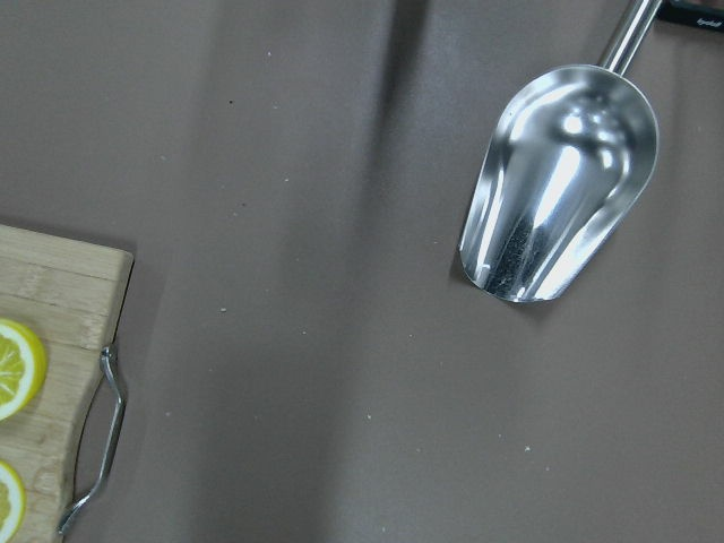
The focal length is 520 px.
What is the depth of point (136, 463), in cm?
33.4
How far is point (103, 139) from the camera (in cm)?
35.9
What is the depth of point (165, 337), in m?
0.344
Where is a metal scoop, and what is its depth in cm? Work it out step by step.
Position in the image: (560, 187)
Edges: (511, 98), (638, 197)
Size in the image = √((638 - 511)² + (197 - 98)²) = 161 px
True size ≈ 9.7 cm
Distance = focal length × true size / size in the image = 520 × 9.7 / 161 = 31.3 cm
